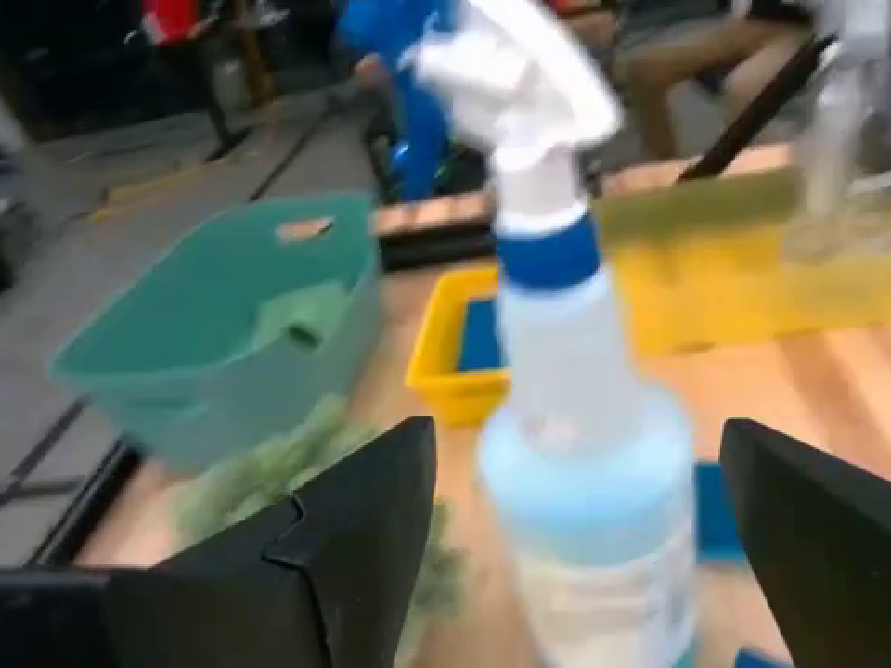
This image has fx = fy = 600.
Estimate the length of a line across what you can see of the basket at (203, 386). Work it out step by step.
Physical span ~ 28.4 cm
Edge pixels: (104, 410), (376, 249)
Span in pixels = sqrt((376 - 104)**2 + (410 - 249)**2) = 316 px
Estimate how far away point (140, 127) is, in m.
4.754
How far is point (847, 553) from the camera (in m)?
0.071
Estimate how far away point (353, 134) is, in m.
4.083
